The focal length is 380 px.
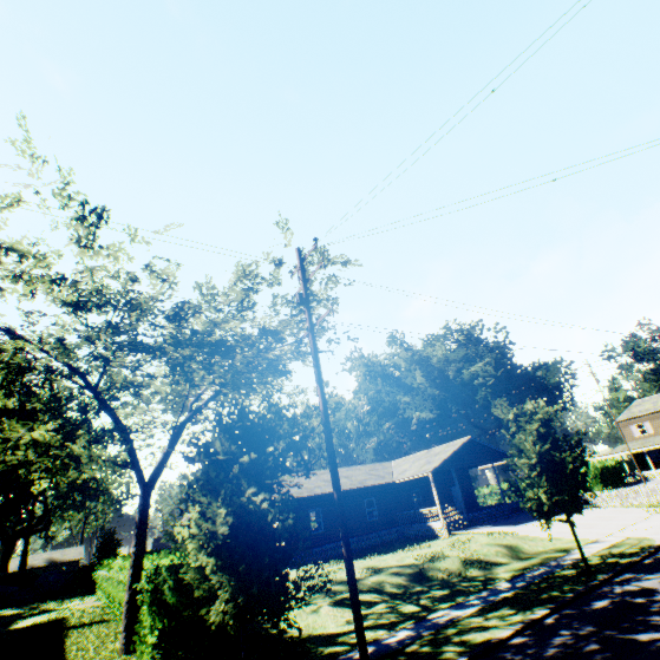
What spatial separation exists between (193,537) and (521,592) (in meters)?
11.5

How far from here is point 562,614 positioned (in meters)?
10.1

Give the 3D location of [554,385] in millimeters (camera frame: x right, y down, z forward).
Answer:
(42217, 10599, 69068)

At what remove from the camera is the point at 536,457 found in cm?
1356

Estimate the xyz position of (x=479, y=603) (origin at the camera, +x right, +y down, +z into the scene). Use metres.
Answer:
(4.95, 9.04, 12.05)

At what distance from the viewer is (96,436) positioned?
13157 mm

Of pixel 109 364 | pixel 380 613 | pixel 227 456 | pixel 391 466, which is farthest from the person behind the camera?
pixel 391 466

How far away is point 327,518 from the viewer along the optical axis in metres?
27.6

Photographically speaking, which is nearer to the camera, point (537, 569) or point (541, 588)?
point (541, 588)

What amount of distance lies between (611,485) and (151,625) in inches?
2125

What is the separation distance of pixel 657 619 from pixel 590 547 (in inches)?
378

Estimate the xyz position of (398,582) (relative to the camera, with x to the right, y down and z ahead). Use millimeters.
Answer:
(3004, 11035, 16111)

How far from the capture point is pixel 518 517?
27.8 metres

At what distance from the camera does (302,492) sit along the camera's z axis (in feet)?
88.3

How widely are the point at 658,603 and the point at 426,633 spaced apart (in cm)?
609

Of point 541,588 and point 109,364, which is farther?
point 541,588

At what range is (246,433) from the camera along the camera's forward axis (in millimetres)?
9504

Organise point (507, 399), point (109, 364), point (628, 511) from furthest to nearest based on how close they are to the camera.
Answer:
point (507, 399) > point (628, 511) > point (109, 364)

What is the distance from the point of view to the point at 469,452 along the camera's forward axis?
30971 millimetres

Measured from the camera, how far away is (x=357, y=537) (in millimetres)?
27959

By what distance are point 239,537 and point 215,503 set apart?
1.24 meters

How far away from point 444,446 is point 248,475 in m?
28.3

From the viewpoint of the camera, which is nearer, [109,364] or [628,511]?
[109,364]
